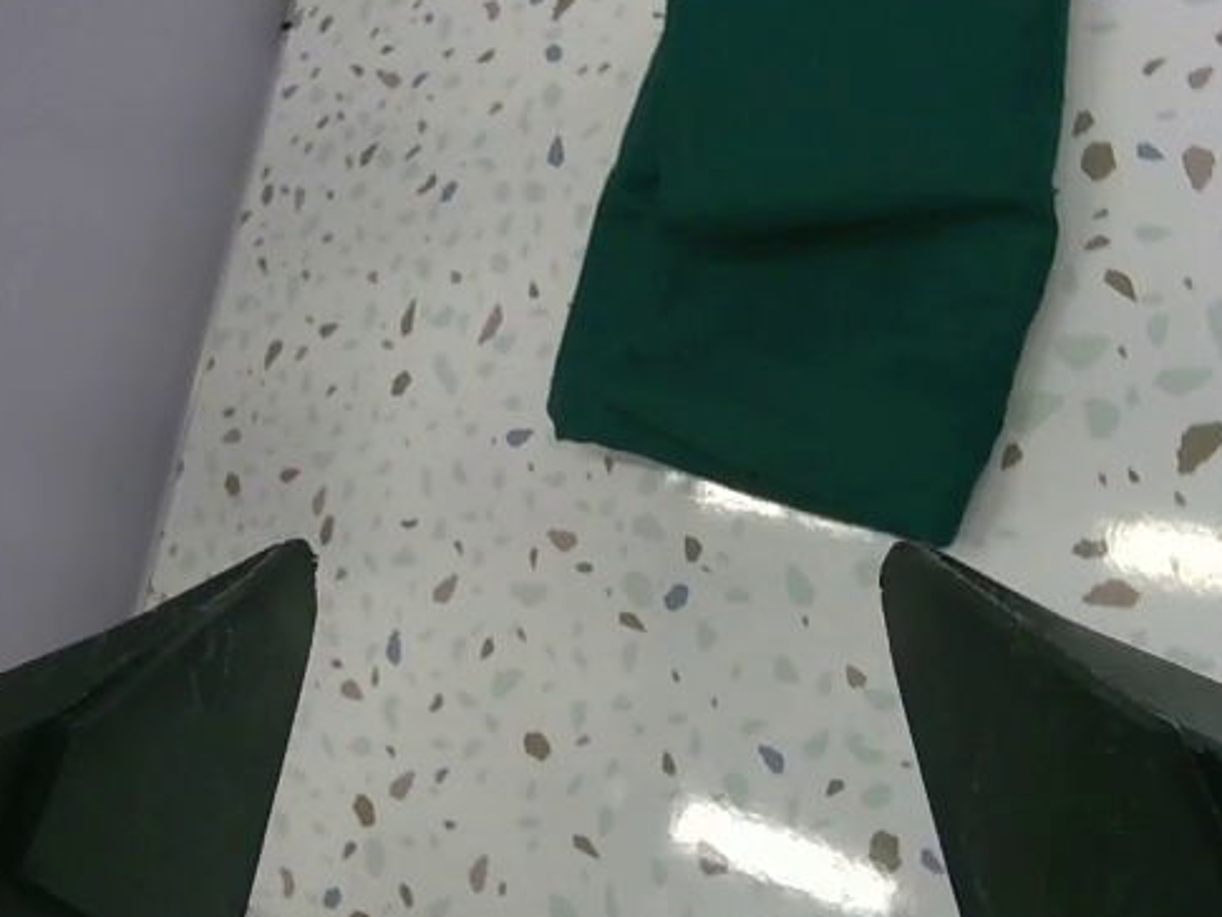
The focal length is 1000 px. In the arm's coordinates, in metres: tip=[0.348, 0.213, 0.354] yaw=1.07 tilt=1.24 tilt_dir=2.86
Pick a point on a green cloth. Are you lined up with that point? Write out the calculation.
Green cloth: pixel (820, 260)
Where the gripper would land if it went straight down: (1032, 686)
Gap right in the picture ~ -0.067 m
Gap up in the picture ~ 0.202 m
Picture right, in the arm's axes = (cos(yaw), sin(yaw)) = (cos(1.07), sin(1.07)) = (0.480, 0.877)
Picture up, in the arm's axes = (-sin(yaw), cos(yaw)) = (-0.877, 0.480)
Move = gap right * picture right + gap up * picture up = -0.067 * (0.480, 0.877) + 0.202 * (-0.877, 0.480) = (-0.209, 0.038) m
New position = tip + move = (0.348, 0.213) + (-0.209, 0.038) = (0.139, 0.251) m
Length of the move = sqrt((-0.209)**2 + 0.038**2) = 0.212 m
Lined up (within 0.02 m)? 0.212 >= 0.02, so no
